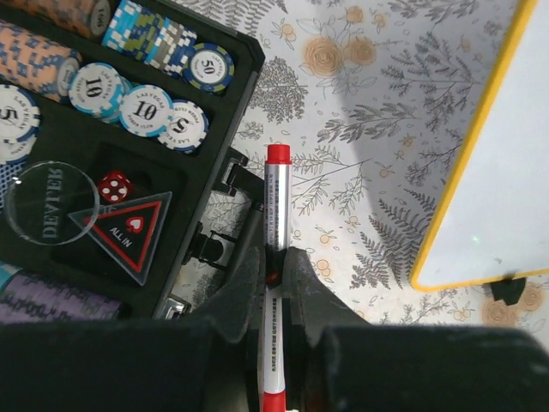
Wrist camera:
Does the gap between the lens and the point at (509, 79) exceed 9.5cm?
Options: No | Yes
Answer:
Yes
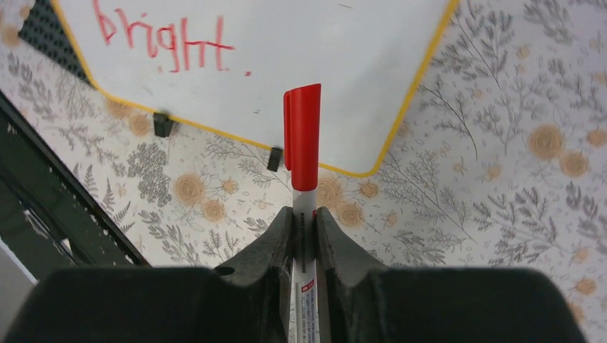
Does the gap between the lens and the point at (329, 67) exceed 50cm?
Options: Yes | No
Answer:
No
